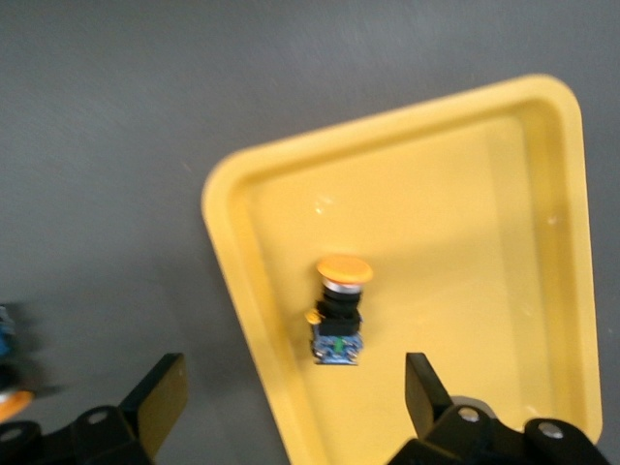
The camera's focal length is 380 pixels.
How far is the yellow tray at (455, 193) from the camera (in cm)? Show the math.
Physical size ≈ 26.7 cm
Edge pixels: (231, 294), (589, 255)
Size in pixels = √((589 - 231)² + (294 - 255)²) = 360 px
Distance from the camera = focal length · physical size / size in pixels = 380 · 26.7 / 360 = 28.2 cm
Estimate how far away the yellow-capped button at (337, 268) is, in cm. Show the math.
Physical size ≈ 3.9 cm
Edge pixels: (317, 267), (372, 272)
Size in pixels = √((372 - 317)² + (272 - 267)²) = 55 px
Distance from the camera = focal length · physical size / size in pixels = 380 · 3.9 / 55 = 26.9 cm
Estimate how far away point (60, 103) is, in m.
0.244
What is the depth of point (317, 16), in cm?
24.9
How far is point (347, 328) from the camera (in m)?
0.268
